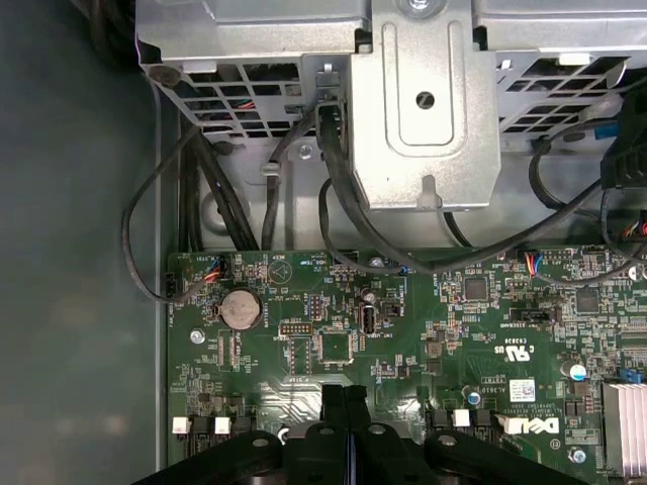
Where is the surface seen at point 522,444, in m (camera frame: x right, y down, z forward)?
(0.103, 0.101, 0.203)

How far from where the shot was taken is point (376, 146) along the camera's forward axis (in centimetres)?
13.1

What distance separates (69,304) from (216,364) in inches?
3.57

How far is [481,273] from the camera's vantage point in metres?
0.210

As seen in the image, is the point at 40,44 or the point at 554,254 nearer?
the point at 40,44

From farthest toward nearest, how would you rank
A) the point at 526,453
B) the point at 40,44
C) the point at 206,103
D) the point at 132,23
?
1. the point at 526,453
2. the point at 206,103
3. the point at 132,23
4. the point at 40,44

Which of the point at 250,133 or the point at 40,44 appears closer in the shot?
the point at 40,44

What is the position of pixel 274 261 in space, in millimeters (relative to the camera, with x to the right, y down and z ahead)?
(-25, 7, 212)

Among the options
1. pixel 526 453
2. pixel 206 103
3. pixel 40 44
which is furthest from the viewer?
pixel 526 453

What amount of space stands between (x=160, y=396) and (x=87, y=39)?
163mm

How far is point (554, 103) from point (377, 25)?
0.099 metres

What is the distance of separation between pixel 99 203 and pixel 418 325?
158 mm

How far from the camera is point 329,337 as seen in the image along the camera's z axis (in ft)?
0.687

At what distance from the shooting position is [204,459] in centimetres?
9.7

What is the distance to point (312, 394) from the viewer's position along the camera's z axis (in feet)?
0.681

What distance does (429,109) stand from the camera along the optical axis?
131 mm

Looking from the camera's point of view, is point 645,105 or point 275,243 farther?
point 275,243

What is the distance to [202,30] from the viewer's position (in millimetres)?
136

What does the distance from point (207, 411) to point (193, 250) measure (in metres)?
0.087

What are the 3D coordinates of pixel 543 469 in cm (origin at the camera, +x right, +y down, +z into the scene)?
(5.2, 5.2, 9.3)

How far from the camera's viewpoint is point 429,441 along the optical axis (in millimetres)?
107

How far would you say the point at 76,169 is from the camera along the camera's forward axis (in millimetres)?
140
